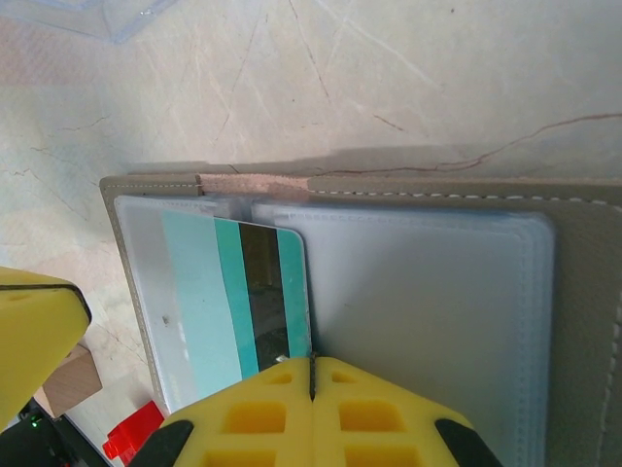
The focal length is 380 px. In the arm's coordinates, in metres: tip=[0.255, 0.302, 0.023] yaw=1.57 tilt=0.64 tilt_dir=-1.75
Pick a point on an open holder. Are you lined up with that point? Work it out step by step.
Open holder: pixel (584, 292)
Spot straight below the gripper: (342, 350)
Gap right in the picture ≈ 0.048 m
Gap up in the picture ≈ 0.035 m
Picture right, in the arm's axes = (cos(yaw), sin(yaw)) = (cos(1.57), sin(1.57)) = (0.001, 1.000)
Picture up, in the arm's axes = (-sin(yaw), cos(yaw)) = (-1.000, 0.001)
Move = gap right * picture right + gap up * picture up = 0.048 * (0.001, 1.000) + 0.035 * (-1.000, 0.001) = (-0.035, 0.048) m
Target = tip + move = (0.255, 0.302) + (-0.035, 0.048) = (0.220, 0.350) m
Distance to move = sqrt((-0.035)^2 + 0.048^2) = 0.059 m
Lined up (within 0.02 m)? 0.059 >= 0.02, so no
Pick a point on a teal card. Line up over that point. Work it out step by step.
Teal card: pixel (208, 292)
Spot straight below the gripper: (342, 350)
Gap right in the picture ≈ -0.038 m
Gap up in the picture ≈ 0.011 m
Picture right, in the arm's axes = (cos(yaw), sin(yaw)) = (cos(1.57), sin(1.57)) = (0.001, 1.000)
Picture up, in the arm's axes = (-sin(yaw), cos(yaw)) = (-1.000, 0.001)
Move = gap right * picture right + gap up * picture up = -0.038 * (0.001, 1.000) + 0.011 * (-1.000, 0.001) = (-0.011, -0.038) m
Target = tip + move = (0.255, 0.302) + (-0.011, -0.038) = (0.244, 0.264) m
Distance to move = sqrt((-0.011)^2 + (-0.038)^2) = 0.040 m
Lined up before the move (within 0.02 m)? 0.040 >= 0.02, so no
